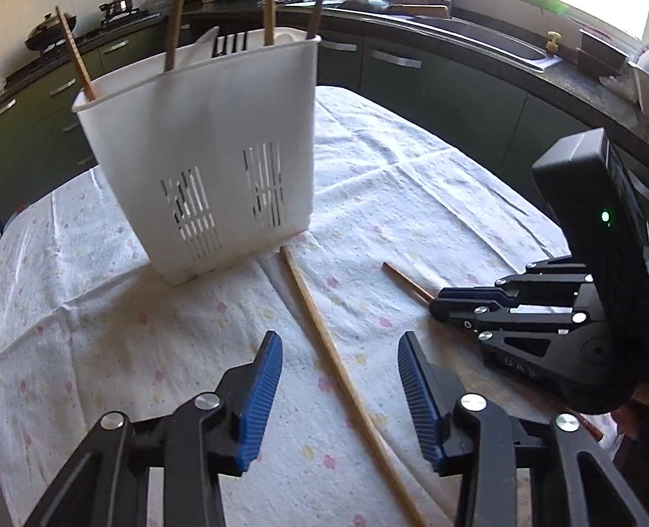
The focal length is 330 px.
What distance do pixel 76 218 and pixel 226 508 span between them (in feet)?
1.108

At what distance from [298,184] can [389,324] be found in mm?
119

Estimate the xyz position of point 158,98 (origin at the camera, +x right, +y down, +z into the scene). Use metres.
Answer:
(-0.084, -0.083, 0.133)

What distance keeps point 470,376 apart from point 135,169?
0.245 meters

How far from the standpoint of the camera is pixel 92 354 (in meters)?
0.198

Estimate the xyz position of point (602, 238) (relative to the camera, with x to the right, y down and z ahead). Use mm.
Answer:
(100, -9, 85)

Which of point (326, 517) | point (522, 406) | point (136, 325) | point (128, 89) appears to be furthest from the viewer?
point (136, 325)

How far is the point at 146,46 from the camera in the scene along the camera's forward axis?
122.3cm

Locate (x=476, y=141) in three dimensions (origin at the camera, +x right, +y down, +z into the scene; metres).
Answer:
(0.323, -0.262, 0.609)

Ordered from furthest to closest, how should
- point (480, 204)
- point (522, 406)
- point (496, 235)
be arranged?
point (480, 204) > point (496, 235) > point (522, 406)

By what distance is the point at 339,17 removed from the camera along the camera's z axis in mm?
641

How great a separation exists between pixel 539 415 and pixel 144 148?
0.978ft

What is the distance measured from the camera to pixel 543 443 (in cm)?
5.6

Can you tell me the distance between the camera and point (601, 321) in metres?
0.111

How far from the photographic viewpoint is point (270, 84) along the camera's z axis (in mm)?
162

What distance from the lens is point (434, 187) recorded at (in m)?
0.318

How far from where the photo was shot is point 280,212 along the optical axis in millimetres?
244

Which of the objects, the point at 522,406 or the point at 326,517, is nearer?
the point at 326,517

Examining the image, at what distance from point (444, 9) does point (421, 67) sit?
318mm

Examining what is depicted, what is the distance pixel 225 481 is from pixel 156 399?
0.233 ft

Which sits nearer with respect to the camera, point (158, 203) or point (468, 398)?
point (468, 398)

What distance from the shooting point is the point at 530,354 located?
0.124 meters
